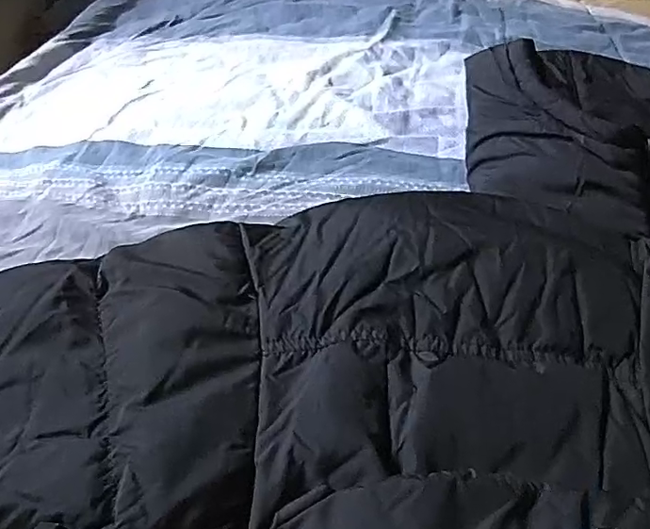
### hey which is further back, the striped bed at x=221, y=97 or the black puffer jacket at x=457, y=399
The striped bed lies farther out.

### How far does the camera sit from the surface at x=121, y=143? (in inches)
It's 22.2 in away.

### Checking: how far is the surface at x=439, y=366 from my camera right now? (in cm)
That's 28.1 cm.

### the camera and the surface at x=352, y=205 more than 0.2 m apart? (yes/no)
Yes

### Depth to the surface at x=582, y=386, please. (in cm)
About 27.8 cm from the camera.

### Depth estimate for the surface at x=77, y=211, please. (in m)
Maybe 0.470 m.

